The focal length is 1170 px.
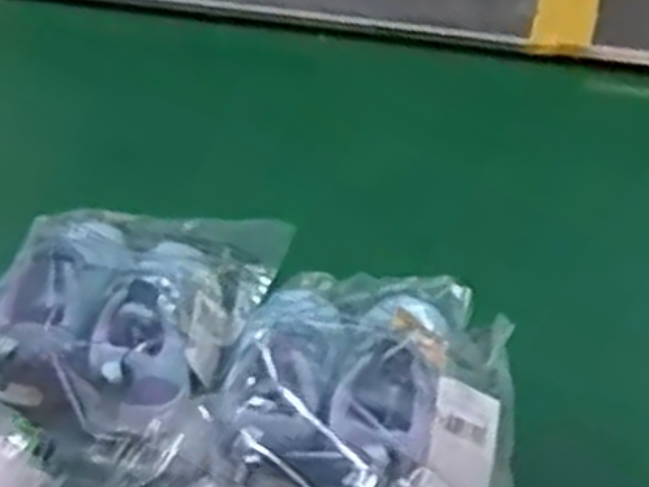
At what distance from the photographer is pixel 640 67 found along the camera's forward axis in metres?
1.171

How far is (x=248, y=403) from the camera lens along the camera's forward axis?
0.716 metres

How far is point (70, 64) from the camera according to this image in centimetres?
147.9

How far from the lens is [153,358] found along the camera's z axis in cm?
74.9

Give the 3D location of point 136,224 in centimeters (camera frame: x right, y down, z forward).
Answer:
(-14.5, -1.4, 88.9)

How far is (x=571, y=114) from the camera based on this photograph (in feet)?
3.820

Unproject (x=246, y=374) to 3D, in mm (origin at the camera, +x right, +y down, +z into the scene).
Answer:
(-50, 82, 730)

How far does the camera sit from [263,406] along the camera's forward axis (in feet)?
2.328

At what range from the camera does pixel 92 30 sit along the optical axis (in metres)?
1.480

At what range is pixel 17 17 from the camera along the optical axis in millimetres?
1439

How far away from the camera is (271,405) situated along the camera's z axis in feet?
2.322
